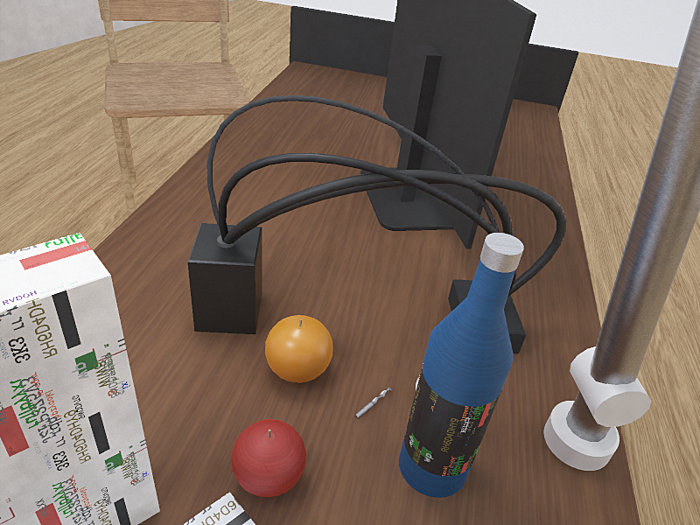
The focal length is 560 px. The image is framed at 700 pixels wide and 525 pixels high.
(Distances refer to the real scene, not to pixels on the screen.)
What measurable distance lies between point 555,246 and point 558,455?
0.862 feet

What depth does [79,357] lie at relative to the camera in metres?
0.385

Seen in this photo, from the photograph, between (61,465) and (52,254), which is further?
(61,465)

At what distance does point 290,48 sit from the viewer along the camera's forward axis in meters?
1.640

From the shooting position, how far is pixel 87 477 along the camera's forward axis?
45.3cm

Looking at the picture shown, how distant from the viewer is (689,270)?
2.088 metres

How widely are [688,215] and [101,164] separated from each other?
2295mm

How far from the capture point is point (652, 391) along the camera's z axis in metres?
1.581

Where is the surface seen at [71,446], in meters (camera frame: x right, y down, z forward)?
(-0.212, 0.140, 0.424)

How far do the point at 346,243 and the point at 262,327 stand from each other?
0.794ft

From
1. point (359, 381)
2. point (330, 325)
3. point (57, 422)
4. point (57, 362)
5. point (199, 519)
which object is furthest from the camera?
point (330, 325)

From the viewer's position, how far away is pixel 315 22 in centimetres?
158.1

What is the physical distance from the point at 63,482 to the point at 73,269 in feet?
0.618

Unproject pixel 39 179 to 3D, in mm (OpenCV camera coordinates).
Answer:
(-1201, -320, 2158)

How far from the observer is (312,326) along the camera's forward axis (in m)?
0.664

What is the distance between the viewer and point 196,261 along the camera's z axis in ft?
2.199

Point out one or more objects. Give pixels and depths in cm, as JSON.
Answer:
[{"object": "bottle", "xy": [461, 377], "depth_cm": 47.6}, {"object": "monitor", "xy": [450, 101], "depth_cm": 86.4}]

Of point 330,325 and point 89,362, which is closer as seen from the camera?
point 89,362
